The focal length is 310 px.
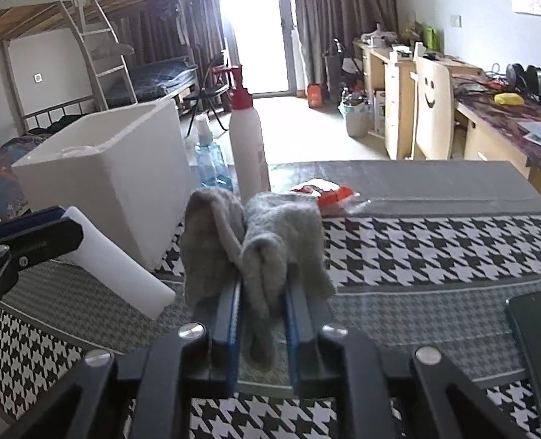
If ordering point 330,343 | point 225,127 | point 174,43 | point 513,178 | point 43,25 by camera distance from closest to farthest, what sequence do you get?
point 330,343
point 513,178
point 43,25
point 225,127
point 174,43

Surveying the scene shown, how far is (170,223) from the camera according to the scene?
0.38m

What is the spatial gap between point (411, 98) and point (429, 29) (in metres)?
0.92

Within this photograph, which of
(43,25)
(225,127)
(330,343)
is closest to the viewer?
(330,343)

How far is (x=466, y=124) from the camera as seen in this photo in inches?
33.30

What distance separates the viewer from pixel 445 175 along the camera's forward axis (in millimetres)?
435

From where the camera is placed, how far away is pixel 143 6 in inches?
95.35

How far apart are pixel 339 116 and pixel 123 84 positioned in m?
2.33

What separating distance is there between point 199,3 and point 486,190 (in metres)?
3.66

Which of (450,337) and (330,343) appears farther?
(450,337)

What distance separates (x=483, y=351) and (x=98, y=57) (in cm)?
230.8

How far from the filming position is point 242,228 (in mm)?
118

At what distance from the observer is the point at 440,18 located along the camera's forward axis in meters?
1.68

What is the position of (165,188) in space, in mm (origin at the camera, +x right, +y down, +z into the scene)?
(-129, -37, 365)

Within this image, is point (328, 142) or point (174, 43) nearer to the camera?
point (328, 142)

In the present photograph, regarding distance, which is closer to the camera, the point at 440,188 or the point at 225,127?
the point at 440,188

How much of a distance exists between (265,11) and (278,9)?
15.9cm

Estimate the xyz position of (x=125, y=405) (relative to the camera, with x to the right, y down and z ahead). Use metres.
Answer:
(-0.037, 0.050, 0.064)

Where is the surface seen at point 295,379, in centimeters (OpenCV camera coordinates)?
(0.7, 4.1, 7.1)

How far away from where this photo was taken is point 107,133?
0.39 meters

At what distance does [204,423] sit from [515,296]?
294mm

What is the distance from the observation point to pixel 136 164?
295 mm

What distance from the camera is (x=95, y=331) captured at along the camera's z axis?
26.7 cm
